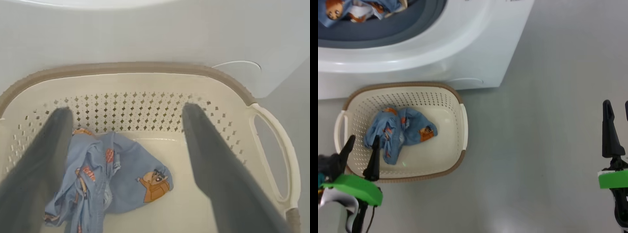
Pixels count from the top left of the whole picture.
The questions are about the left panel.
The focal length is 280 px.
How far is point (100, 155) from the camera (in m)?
0.33
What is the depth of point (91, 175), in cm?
32.0
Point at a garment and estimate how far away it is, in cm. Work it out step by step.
Pixel: (108, 182)
Edges: (52, 226), (141, 145)
Apparent size = sqrt((141 - 52)**2 + (226 - 145)**2) = 120 px
Real size ~ 16.0 cm
Depth = focal length * real size / apparent size = 280 * 16.0 / 120 = 37.3 cm
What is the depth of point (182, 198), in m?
0.40
